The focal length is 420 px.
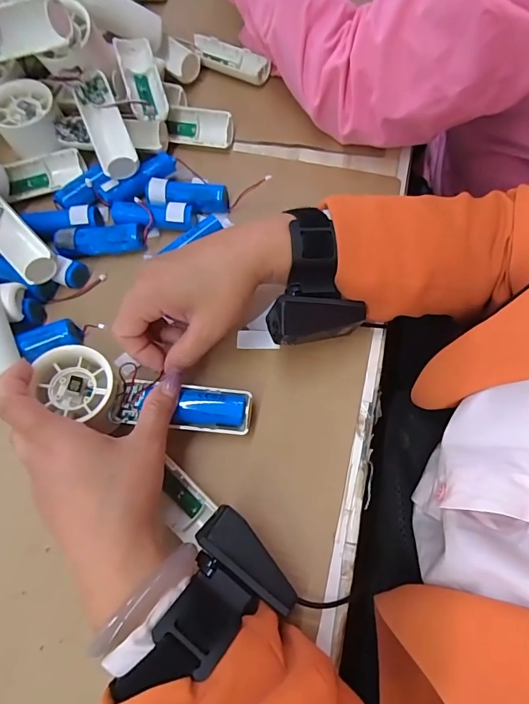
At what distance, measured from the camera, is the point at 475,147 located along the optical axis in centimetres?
43.7

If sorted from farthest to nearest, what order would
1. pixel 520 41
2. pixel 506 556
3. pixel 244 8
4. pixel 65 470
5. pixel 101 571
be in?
pixel 244 8, pixel 520 41, pixel 65 470, pixel 101 571, pixel 506 556

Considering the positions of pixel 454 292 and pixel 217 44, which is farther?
pixel 217 44

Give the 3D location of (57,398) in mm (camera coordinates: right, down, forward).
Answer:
(-141, 33, 299)

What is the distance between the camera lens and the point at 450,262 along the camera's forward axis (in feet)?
0.968

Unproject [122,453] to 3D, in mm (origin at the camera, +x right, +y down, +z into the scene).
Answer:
(-81, 60, 248)

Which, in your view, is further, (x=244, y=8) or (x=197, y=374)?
(x=244, y=8)

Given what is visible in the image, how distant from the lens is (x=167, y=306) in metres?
0.287

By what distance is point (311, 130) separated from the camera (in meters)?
0.423

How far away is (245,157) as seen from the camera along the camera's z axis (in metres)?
0.427

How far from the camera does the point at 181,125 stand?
438mm

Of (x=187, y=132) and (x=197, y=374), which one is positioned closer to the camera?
(x=197, y=374)

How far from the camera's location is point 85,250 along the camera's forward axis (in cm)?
38.6

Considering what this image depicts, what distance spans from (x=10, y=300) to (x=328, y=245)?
0.824 ft

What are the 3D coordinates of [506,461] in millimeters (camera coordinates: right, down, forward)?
(140, 64, 228)

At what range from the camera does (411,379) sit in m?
0.420

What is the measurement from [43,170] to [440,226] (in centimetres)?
36.8

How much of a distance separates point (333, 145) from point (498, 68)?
0.163 meters

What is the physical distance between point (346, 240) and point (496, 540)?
0.210 meters

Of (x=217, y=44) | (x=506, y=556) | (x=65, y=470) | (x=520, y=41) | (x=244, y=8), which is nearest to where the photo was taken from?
(x=506, y=556)

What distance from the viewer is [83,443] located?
0.250 m

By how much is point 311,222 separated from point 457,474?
0.622 ft

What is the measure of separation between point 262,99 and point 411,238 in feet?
0.857
